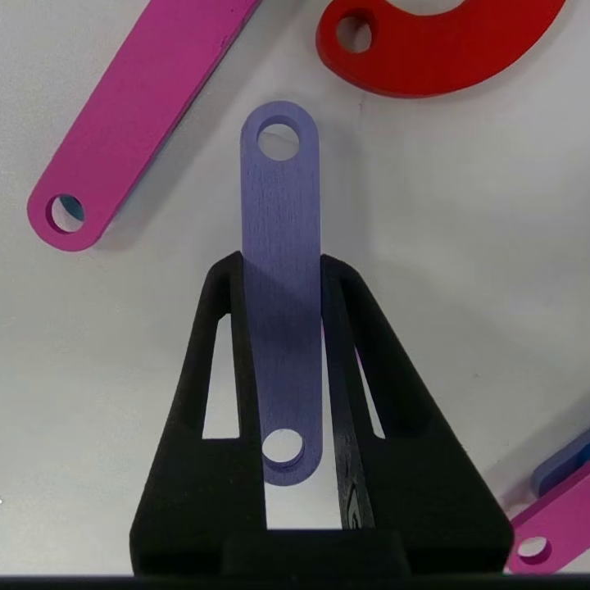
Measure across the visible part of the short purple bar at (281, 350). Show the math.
True size ≈ 8.7 cm
Edges: (279, 101), (283, 485)
Size in pixels = √((283 − 279)² + (485 − 101)²) = 384 px
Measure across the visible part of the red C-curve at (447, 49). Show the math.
True size ≈ 5.0 cm
Edges: (317, 49), (528, 49)
Size in pixels = 528 − 317 = 211 px
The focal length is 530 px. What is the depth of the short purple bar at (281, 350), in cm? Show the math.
Distance = focal length × true size / size in pixels = 530 × 8.7 / 384 = 12.0 cm
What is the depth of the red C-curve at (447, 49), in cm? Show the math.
Distance = focal length × true size / size in pixels = 530 × 5.0 / 211 = 12.6 cm
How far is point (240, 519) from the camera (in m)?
0.069
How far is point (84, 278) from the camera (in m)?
0.145
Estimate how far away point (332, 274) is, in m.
0.115
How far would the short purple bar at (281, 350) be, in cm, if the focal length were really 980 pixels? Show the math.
Distance = focal length × true size / size in pixels = 980 × 8.7 / 384 = 22.2 cm
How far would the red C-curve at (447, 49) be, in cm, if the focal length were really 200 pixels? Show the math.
Distance = focal length × true size / size in pixels = 200 × 5.0 / 211 = 4.7 cm
